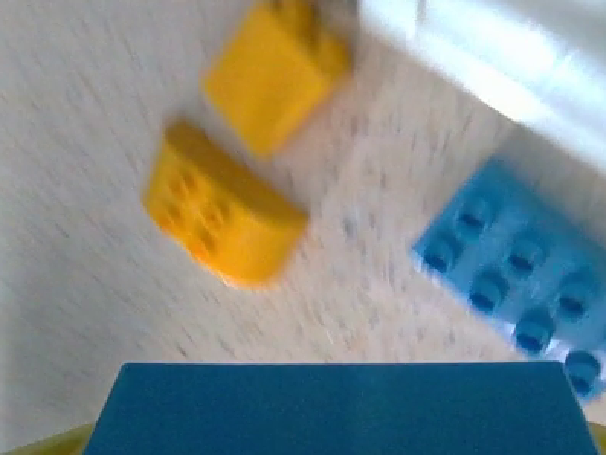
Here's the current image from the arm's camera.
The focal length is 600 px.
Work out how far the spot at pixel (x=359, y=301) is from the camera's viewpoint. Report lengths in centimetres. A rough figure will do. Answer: 21 centimetres.
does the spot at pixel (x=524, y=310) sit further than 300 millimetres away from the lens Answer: No.
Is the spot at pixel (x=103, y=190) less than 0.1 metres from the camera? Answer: No.
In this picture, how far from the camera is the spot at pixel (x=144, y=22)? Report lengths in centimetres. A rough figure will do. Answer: 21 centimetres.
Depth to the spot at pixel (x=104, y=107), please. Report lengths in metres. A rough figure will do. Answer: 0.24 metres.
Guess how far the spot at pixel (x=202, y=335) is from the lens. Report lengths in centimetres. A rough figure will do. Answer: 26 centimetres.
